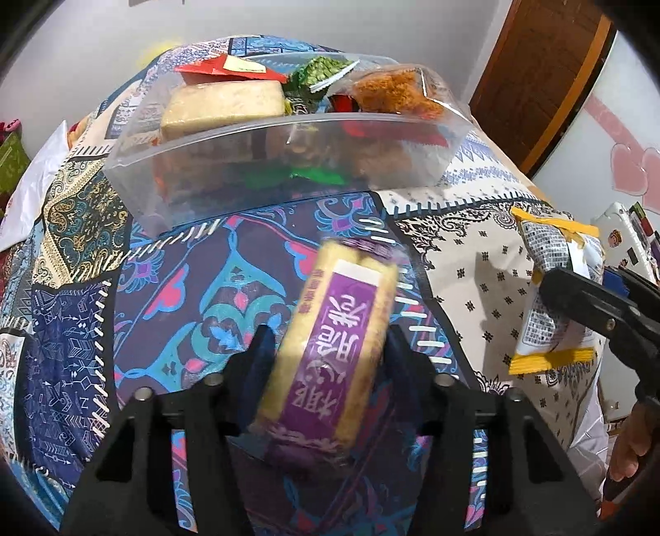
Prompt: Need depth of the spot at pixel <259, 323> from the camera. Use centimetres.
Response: about 12.5 centimetres

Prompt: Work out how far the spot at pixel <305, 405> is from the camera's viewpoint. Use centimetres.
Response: about 8.9 centimetres

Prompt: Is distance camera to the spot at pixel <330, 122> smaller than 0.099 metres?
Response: no

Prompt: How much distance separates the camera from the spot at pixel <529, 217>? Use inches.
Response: about 3.9 inches

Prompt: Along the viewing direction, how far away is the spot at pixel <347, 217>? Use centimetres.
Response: about 16.9 centimetres

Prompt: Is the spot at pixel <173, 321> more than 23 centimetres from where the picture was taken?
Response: no

